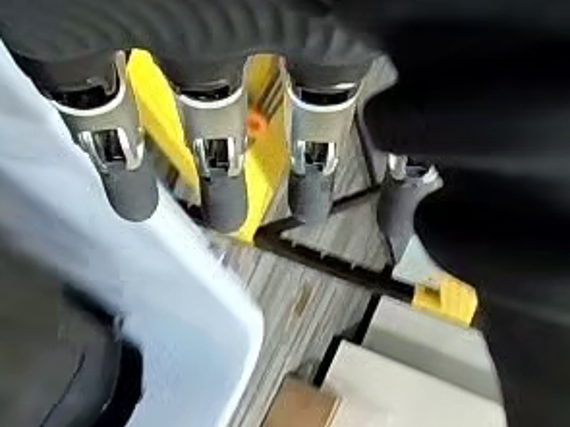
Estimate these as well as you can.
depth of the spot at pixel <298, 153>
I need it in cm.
Maybe 16.8 cm.
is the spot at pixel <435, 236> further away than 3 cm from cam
yes
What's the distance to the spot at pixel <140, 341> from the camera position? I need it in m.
I'd say 0.424 m.
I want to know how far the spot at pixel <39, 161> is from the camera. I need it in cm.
It's 27.9 cm away.
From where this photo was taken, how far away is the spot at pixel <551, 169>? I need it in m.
About 0.058 m from the camera.
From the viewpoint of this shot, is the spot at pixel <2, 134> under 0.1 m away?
no
